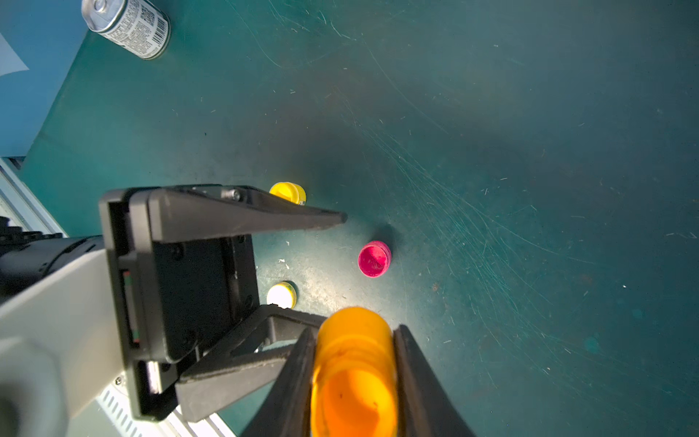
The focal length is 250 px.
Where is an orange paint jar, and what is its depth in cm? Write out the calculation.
Pixel: (353, 378)
Edge pixels: (313, 371), (397, 371)
Size in pixels = 397 − 313 = 84 px
True size ≈ 2.6 cm
Depth = focal length × true size / size in pixels = 250 × 2.6 / 84 = 7.7 cm
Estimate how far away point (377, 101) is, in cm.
28.7
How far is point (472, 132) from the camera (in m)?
0.26
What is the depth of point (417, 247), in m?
0.27
